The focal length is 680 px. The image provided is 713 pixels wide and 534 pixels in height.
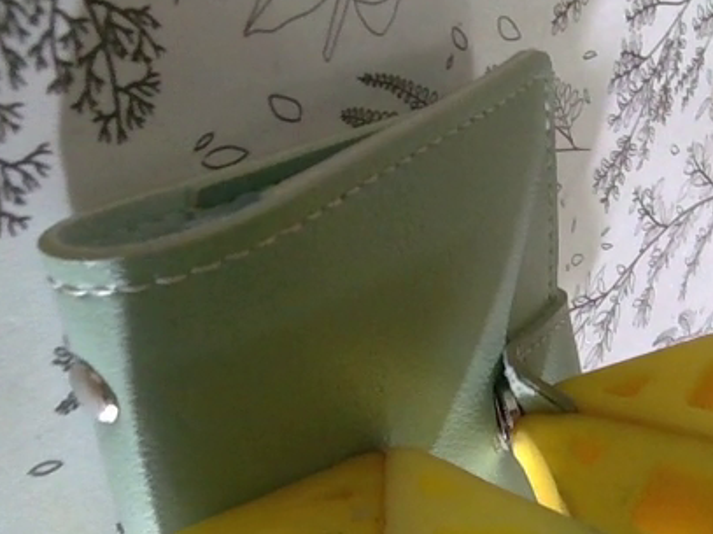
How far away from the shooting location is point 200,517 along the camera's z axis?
75 millimetres

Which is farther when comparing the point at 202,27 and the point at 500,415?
the point at 500,415

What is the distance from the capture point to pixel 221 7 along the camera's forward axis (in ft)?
0.24

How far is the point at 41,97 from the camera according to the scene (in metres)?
0.06

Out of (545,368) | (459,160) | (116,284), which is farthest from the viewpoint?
(545,368)

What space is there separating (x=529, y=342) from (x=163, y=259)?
0.07 meters

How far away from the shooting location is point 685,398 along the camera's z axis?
0.292ft

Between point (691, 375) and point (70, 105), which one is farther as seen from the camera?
point (691, 375)

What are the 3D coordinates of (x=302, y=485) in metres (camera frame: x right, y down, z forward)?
(-0.006, 0.026, 0.082)

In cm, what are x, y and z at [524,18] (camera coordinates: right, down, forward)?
(2.9, -4.2, 11.4)

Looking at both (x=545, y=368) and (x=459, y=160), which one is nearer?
(x=459, y=160)

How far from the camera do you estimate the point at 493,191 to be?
3.57 inches

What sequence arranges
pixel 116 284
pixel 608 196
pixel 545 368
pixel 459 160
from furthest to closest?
pixel 608 196 > pixel 545 368 > pixel 459 160 > pixel 116 284

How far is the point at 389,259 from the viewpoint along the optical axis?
81mm

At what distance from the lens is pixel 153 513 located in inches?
2.87

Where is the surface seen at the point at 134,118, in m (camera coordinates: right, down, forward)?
(-0.023, -0.016, 0.071)

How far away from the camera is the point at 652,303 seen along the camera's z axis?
7.64 inches

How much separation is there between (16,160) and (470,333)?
6.0 centimetres

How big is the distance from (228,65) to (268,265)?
24 mm

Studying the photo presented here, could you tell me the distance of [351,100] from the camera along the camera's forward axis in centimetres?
9.1

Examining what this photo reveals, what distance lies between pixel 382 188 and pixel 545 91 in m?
0.04
